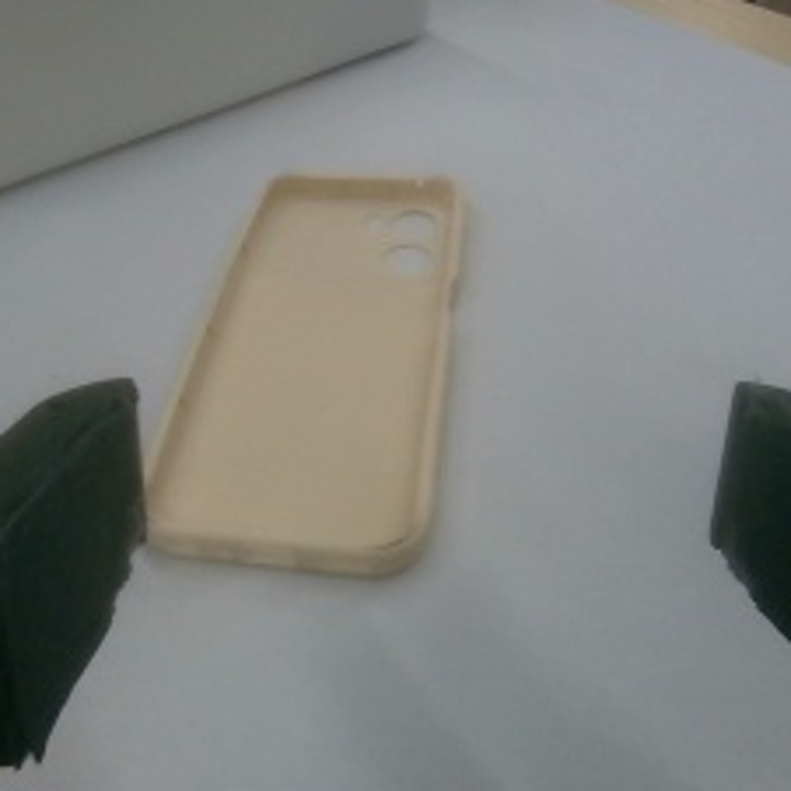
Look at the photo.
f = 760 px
For my lab report, what is the width of the beige case?
Answer:
around 8.5 centimeters
How far off is the beige case from whoever took this picture?
Answer:
around 22.6 centimeters
